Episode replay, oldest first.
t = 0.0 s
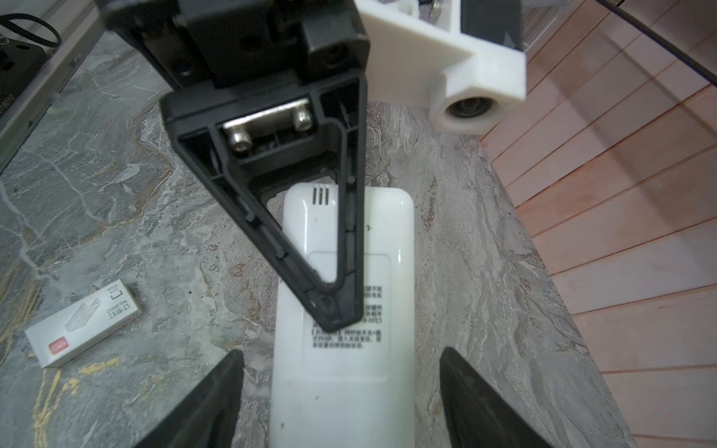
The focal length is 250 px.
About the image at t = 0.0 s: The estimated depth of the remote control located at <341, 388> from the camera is 8.6 cm.
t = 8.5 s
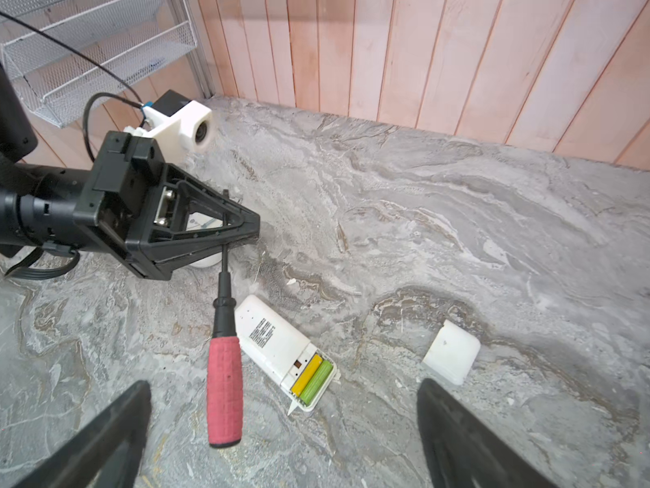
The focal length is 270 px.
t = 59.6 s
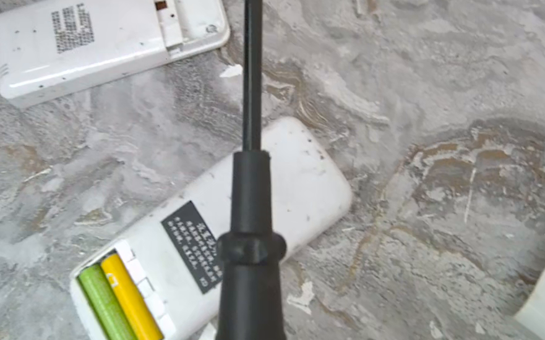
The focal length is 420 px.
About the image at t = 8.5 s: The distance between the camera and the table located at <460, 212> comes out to 41.4 cm.
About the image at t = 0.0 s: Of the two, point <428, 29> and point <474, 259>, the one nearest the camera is point <428, 29>.
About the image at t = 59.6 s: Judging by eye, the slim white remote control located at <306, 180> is 19.5 cm from the camera.
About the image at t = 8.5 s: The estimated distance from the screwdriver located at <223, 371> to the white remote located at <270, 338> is 14.4 cm.
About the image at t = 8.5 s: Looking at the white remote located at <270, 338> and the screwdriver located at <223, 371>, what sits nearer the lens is the screwdriver.
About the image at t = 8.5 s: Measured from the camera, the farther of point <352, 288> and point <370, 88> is point <370, 88>.
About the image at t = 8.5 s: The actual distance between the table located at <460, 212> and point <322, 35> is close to 40.3 cm.
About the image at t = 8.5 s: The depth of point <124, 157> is 15.0 cm.
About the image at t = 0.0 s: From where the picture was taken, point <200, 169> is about 7.3 cm away.
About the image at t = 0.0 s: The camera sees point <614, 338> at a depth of 36.9 cm.
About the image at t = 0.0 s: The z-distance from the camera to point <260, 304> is 24.8 cm.
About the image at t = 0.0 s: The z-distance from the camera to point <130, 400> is 18.5 cm.
